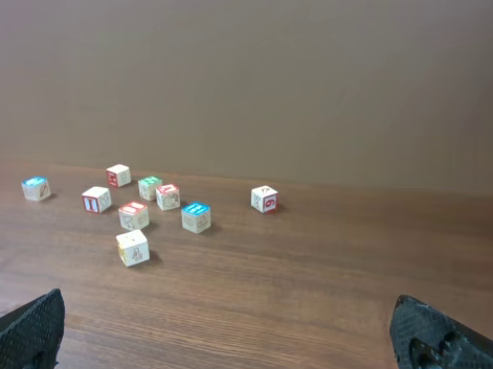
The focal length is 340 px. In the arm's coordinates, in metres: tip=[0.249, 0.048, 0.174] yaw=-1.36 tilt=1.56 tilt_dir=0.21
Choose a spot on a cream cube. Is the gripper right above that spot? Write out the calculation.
Cream cube: pixel (265, 194)
Where the gripper would land: below the image
Offset right in the image ≈ 0.055 m
Offset up in the image ≈ 0.393 m
Image right, in the arm's axes = (cos(yaw), sin(yaw)) = (cos(-1.36), sin(-1.36)) = (0.209, -0.978)
Image up, in the arm's axes = (-sin(yaw), cos(yaw)) = (0.978, 0.209)
Move = offset right × image right + offset up × image up = 0.055 × (0.209, -0.978) + 0.393 × (0.978, 0.209) = (0.396, 0.028) m
Goal = tip + move = (0.249, 0.048) + (0.396, 0.028) = (0.645, 0.076) m
Length of the move = √(0.396² + 0.028²) = 0.397 m
Lined up (within 0.02 m)? 0.397 ≥ 0.02, so no
